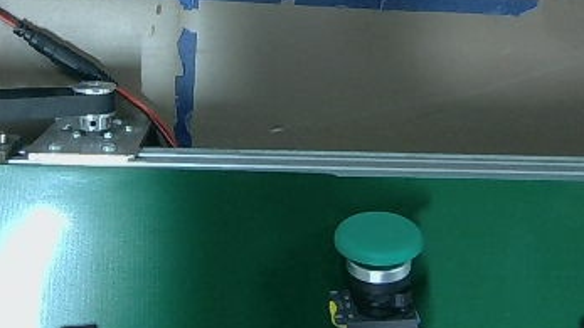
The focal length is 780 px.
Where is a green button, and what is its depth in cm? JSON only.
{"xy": [371, 239], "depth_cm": 34.1}
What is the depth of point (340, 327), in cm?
34.2
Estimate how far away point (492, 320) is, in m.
0.363
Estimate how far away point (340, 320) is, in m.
0.342
